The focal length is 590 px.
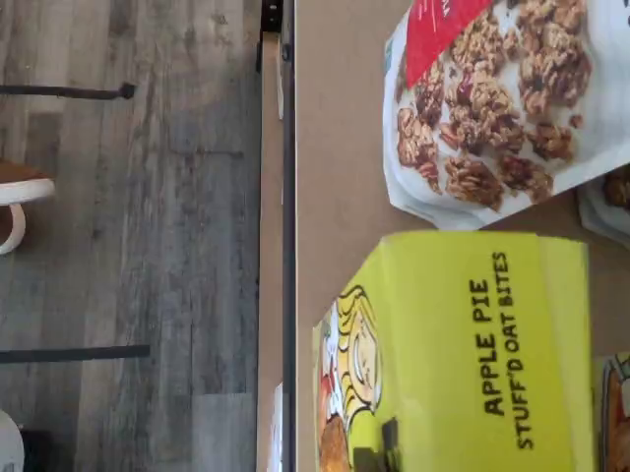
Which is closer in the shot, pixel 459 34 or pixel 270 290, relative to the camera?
pixel 459 34

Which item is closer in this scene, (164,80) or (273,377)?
(273,377)

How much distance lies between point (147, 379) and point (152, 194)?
0.317 m

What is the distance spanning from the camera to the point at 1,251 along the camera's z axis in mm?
942

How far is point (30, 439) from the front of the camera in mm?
889

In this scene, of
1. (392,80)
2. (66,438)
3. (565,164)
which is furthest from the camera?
(66,438)

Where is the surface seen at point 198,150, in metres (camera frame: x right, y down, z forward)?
(-0.227, -0.174, 1.079)

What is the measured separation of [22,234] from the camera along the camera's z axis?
95.4 centimetres

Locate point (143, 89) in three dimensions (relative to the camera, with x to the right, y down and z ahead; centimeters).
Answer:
(-33.2, -28.9, 110.0)

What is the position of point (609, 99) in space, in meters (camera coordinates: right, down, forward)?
(0.085, -0.044, 0.177)

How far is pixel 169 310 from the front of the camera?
0.991m

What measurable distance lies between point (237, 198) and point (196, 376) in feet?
1.041

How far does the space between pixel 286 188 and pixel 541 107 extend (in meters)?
0.170

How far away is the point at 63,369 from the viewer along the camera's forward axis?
94.2cm

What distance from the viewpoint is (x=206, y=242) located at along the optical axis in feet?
3.386

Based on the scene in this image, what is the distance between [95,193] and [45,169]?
95mm

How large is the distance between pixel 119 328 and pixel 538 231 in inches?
31.83

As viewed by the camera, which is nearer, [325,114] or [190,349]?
[325,114]

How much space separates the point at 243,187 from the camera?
3.514ft

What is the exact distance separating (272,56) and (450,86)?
0.885 metres

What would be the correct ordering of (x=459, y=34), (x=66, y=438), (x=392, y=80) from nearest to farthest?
(x=459, y=34)
(x=392, y=80)
(x=66, y=438)

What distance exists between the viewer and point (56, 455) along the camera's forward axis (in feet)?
2.970

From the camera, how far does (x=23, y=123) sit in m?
1.050
